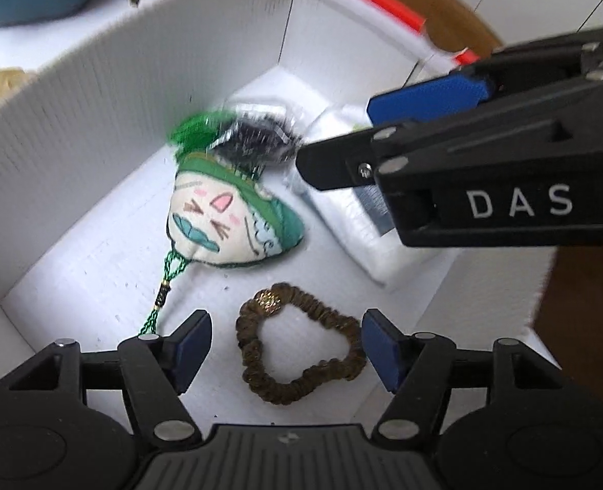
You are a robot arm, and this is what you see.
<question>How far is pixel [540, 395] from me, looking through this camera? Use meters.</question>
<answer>I'd say 0.065 m.</answer>
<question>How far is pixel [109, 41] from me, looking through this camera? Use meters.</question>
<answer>I'd say 0.145 m.</answer>
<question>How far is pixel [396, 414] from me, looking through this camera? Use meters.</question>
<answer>I'd say 0.067 m.</answer>
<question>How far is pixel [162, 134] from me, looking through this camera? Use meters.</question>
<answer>I'd say 0.236 m.</answer>
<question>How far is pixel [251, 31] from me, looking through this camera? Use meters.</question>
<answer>I'd say 0.233 m.</answer>
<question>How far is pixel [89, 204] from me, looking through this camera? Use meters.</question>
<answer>I'd say 0.215 m.</answer>
